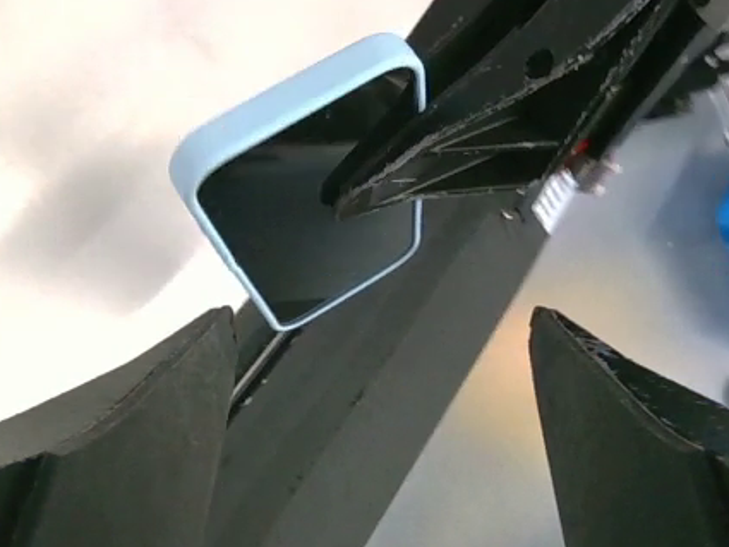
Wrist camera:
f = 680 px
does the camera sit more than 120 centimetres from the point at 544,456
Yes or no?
no

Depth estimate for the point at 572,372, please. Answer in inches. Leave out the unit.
4.5

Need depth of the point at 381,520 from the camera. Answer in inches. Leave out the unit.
17.4

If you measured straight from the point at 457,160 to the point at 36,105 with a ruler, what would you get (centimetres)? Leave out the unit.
21.6

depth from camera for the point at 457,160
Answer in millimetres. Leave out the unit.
223

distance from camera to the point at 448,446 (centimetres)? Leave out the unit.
48.2

